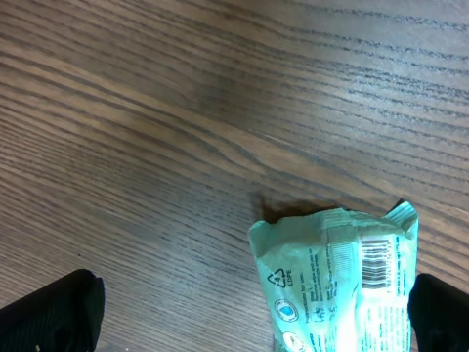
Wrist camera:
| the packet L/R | right |
